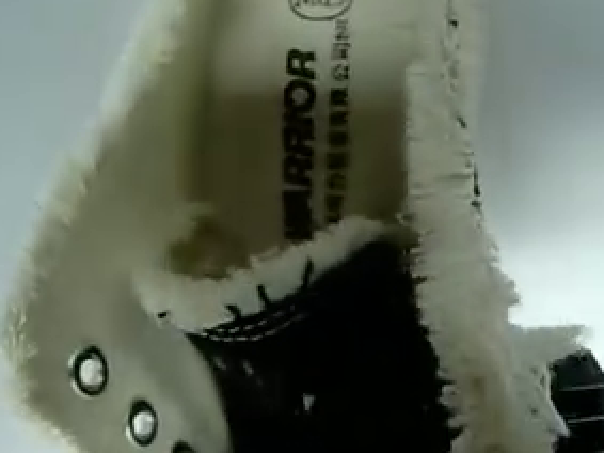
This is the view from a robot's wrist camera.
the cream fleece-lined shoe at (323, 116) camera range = 10 cm.
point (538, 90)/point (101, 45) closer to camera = Point (538, 90).
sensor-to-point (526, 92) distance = 11 cm.
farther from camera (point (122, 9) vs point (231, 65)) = Point (122, 9).
